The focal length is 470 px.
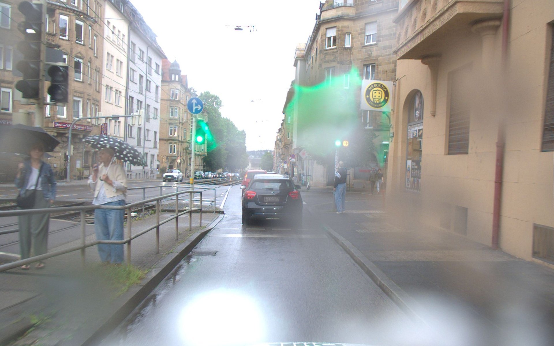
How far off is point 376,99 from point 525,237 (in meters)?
8.79

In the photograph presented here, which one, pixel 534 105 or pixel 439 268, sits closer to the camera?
pixel 439 268

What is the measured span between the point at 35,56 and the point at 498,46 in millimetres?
8301

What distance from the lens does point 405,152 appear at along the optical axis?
1548cm

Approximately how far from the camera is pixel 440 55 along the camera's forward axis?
1212 centimetres

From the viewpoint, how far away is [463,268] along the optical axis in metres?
6.98

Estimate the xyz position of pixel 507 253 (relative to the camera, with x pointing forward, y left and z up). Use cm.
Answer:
(829, -403, -141)

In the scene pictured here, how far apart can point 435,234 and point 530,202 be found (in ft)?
9.75

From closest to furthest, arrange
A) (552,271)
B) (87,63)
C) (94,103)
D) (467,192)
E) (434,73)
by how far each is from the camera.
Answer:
(552,271)
(467,192)
(434,73)
(87,63)
(94,103)

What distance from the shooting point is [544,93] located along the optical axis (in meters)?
7.61

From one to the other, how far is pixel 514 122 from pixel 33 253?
26.8ft

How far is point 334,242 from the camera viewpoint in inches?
403

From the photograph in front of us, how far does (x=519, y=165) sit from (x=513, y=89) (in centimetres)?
139

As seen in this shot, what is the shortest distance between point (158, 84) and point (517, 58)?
72996 mm

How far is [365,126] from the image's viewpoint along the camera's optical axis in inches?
1508

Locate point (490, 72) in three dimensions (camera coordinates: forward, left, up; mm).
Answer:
(9330, -4186, 1873)

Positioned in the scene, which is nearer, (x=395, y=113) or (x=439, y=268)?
(x=439, y=268)

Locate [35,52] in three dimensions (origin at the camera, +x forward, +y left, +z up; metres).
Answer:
(6.80, 3.59, 1.65)

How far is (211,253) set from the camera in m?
8.81

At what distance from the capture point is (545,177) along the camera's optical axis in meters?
7.46

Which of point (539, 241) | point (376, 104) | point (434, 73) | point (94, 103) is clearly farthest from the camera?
point (94, 103)

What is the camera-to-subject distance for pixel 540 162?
300 inches

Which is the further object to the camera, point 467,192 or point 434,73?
point 434,73
